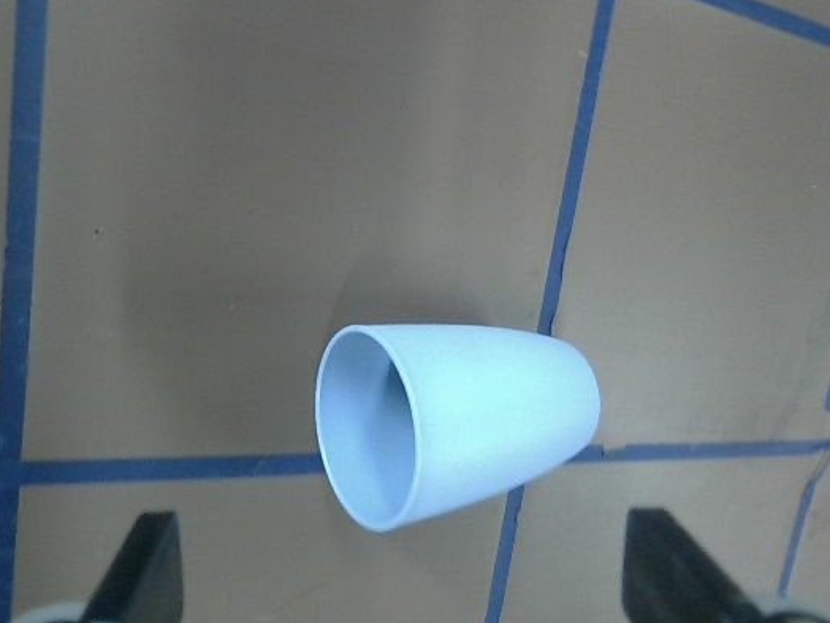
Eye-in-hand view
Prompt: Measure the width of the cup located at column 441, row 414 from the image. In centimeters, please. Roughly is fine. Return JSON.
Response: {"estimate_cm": 7}

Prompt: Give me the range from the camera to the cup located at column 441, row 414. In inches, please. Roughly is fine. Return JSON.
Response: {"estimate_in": 10}

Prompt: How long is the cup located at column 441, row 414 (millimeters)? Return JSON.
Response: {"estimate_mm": 118}

